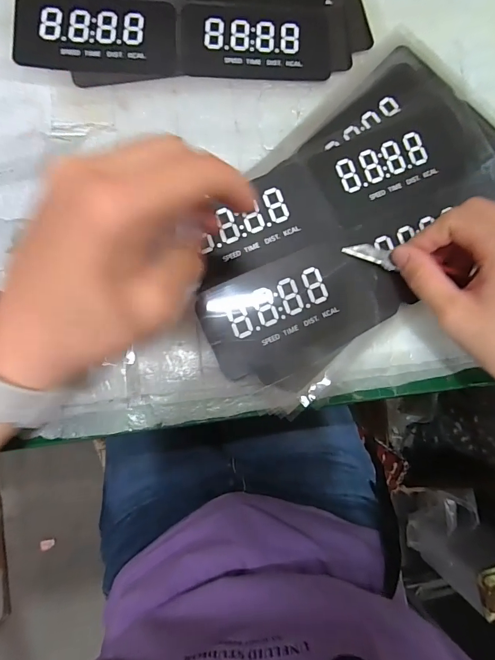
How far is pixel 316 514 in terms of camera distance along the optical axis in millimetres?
407

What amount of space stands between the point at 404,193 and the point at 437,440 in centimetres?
82.3

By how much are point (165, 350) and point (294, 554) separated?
23.8cm

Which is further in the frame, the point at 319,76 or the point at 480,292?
the point at 319,76

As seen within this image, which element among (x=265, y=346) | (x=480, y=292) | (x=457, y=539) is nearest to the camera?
(x=480, y=292)

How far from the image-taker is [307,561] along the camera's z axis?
349 mm

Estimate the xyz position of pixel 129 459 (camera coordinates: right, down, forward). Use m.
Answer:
(-0.154, 0.168, 0.503)

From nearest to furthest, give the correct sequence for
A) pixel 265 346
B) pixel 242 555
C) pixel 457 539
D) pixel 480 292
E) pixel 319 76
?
pixel 480 292 → pixel 265 346 → pixel 319 76 → pixel 242 555 → pixel 457 539

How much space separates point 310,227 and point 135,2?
211mm

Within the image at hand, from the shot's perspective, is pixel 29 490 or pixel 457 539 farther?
pixel 29 490

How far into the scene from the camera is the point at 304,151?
0.27 metres

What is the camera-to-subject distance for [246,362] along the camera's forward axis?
255mm

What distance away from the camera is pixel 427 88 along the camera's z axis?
0.28m

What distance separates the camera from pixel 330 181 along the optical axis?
26.9cm

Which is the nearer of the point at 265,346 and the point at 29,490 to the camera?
the point at 265,346

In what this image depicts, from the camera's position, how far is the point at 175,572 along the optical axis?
1.178ft

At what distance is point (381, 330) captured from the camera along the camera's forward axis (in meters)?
0.27

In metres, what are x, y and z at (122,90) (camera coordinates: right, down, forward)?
(-0.090, -0.172, 0.272)

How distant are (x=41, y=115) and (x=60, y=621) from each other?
1090 millimetres

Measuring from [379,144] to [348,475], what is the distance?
0.36 meters

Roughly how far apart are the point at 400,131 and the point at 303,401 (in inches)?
8.31

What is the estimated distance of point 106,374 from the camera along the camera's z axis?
0.26m

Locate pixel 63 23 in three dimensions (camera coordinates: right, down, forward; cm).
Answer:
(-13.1, -21.9, 27.1)
